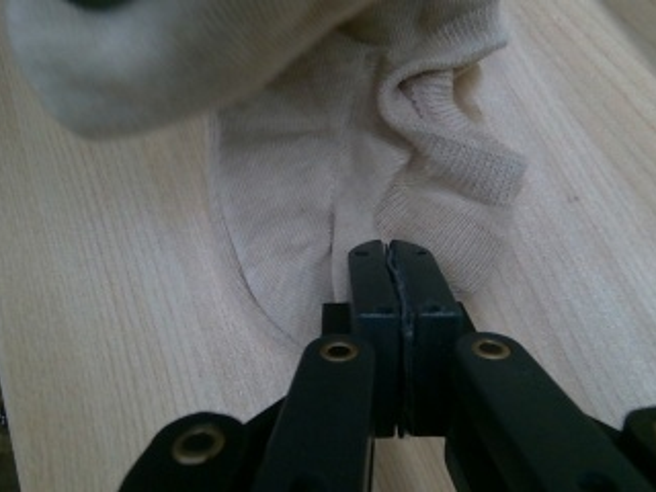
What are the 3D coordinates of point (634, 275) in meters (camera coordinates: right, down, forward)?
(0.077, 0.007, 0.108)

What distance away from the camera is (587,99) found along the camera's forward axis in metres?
0.122

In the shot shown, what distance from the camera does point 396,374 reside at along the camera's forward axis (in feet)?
0.231

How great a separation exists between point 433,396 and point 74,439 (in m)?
0.097

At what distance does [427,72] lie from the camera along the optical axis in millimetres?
116

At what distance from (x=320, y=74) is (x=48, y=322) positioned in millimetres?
104

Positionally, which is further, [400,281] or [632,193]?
[632,193]

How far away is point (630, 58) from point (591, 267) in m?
0.065

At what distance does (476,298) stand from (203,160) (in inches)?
3.39

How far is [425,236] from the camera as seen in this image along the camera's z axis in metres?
0.103

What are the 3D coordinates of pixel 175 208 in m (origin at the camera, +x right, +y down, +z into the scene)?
(-0.044, -0.011, 0.130)

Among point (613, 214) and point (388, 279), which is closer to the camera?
point (388, 279)

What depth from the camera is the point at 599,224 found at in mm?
112

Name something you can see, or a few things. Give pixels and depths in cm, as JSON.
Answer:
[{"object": "sock", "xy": [306, 206], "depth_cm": 11.7}]

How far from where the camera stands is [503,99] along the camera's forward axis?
0.126 m

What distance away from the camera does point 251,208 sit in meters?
0.127

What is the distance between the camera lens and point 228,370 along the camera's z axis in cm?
11.5

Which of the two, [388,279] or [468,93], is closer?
[388,279]
